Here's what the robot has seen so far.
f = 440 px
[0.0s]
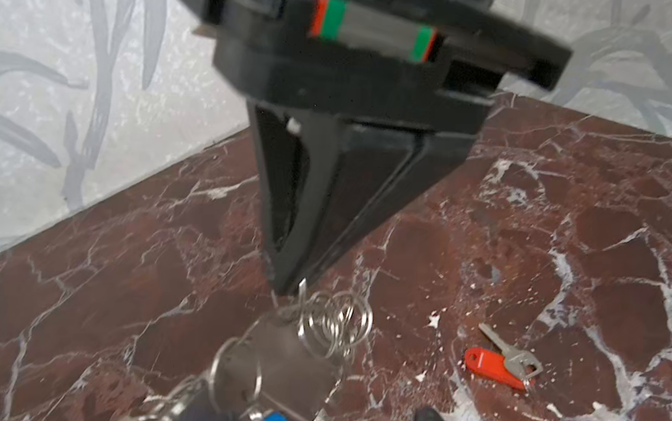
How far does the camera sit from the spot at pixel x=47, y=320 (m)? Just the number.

0.403

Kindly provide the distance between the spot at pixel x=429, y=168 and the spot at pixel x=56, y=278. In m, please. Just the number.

0.452

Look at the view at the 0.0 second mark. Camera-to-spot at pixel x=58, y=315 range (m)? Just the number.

0.406

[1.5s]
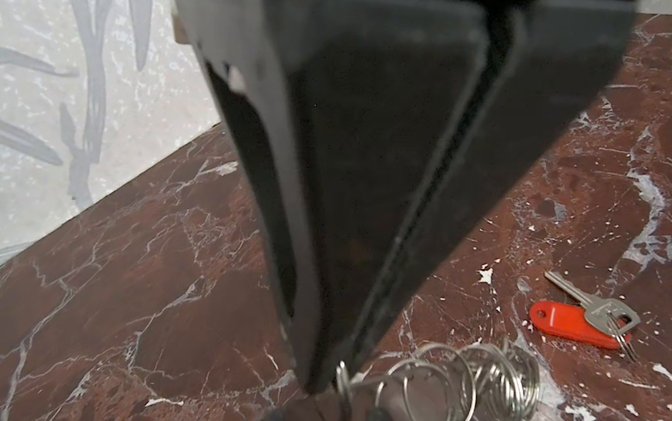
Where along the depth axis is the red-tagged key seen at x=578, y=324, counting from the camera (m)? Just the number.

0.253

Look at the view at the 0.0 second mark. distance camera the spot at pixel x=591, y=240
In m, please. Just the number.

0.424

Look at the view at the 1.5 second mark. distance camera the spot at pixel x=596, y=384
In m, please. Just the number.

0.231

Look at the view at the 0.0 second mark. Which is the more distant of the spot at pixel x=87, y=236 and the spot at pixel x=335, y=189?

spot at pixel x=87, y=236

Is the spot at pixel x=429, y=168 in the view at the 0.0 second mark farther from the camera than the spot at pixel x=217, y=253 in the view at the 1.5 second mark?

nope

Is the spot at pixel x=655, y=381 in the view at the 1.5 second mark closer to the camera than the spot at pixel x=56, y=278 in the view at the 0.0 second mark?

yep

